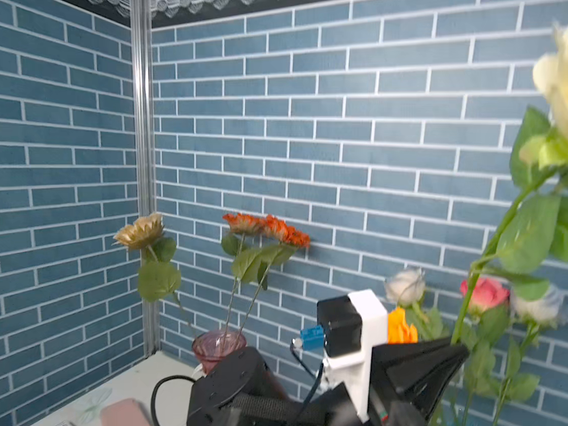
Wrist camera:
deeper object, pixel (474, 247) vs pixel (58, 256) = Pixel (58, 256).
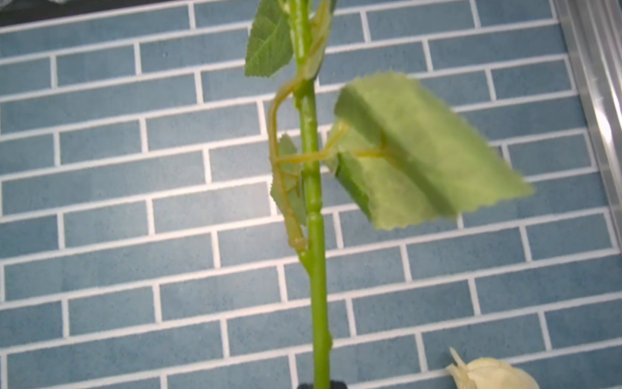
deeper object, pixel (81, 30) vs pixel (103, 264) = Pixel (81, 30).
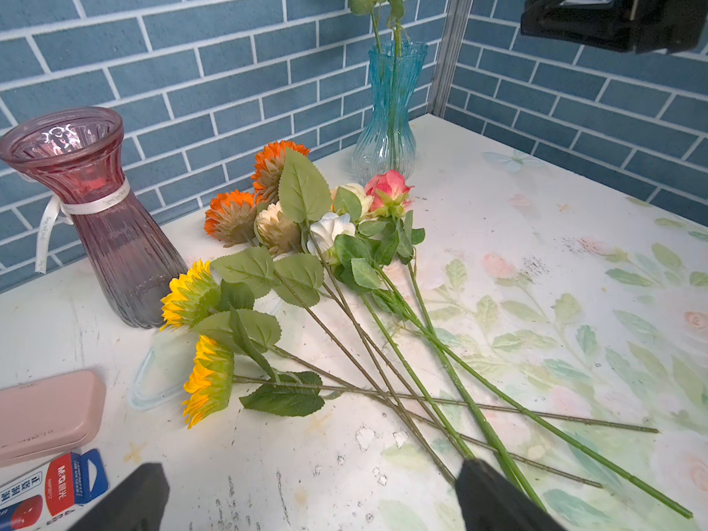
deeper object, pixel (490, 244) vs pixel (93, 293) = Pixel (490, 244).
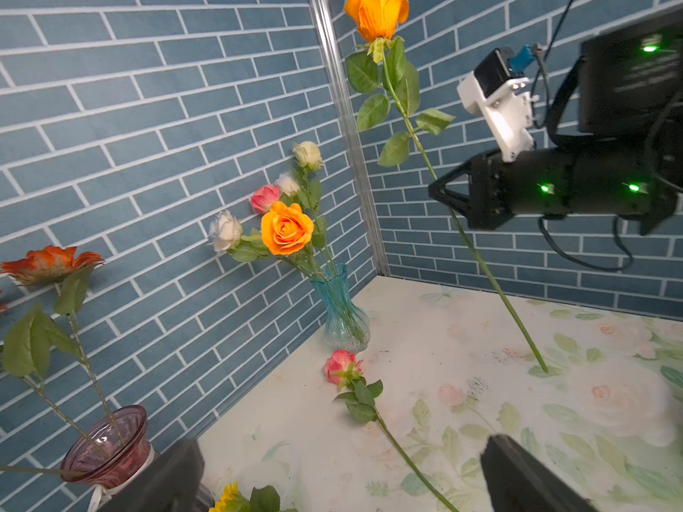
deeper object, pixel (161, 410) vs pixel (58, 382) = Pixel (161, 410).
